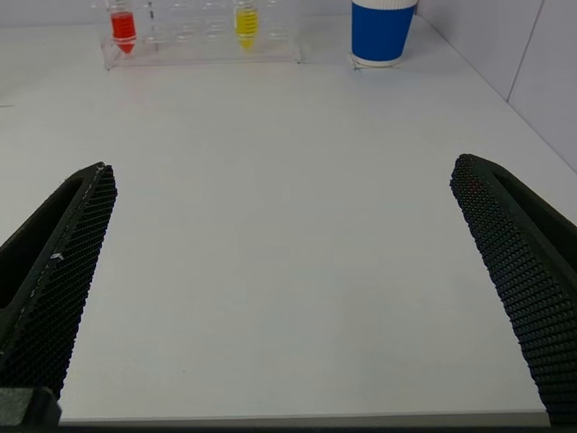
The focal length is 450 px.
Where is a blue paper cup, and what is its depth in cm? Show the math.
Position in the image: (378, 16)
Edge pixels: (352, 18), (411, 18)
Apparent size = 411 - 352 = 59 px
Real size ≈ 6.4 cm
Depth = focal length × real size / apparent size = 450 × 6.4 / 59 = 48.8 cm
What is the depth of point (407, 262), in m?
0.284
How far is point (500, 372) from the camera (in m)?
0.224
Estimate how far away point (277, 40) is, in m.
0.543
